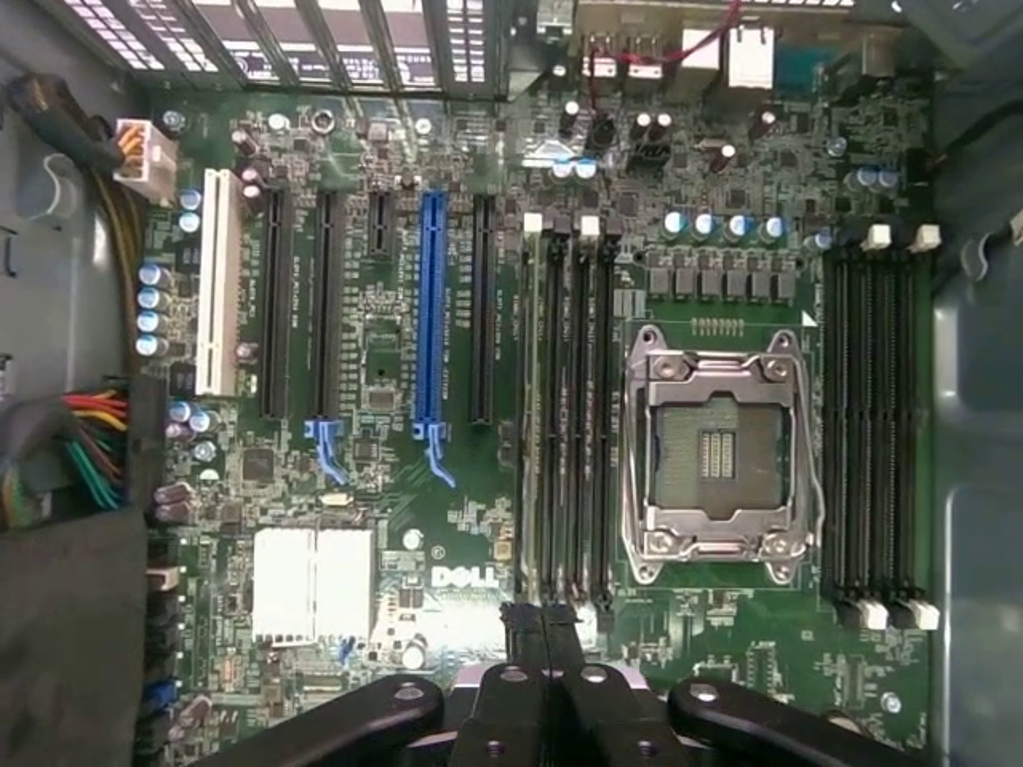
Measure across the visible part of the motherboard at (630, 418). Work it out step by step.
Actual size ≈ 30.0 cm
Opposite edges: (168, 428), (924, 412)
Apparent size = sqrt((924 - 168)^2 + (428 - 412)^2) = 756 px
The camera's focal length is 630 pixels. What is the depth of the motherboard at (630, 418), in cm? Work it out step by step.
Distance = focal length * actual size / apparent size = 630 * 30.0 / 756 = 25.0 cm
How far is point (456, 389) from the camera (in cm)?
25.2
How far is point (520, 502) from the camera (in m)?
0.250
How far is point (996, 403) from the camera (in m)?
0.230
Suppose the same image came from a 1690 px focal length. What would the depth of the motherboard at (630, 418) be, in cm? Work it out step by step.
Distance = focal length * actual size / apparent size = 1690 * 30.0 / 756 = 67.1 cm
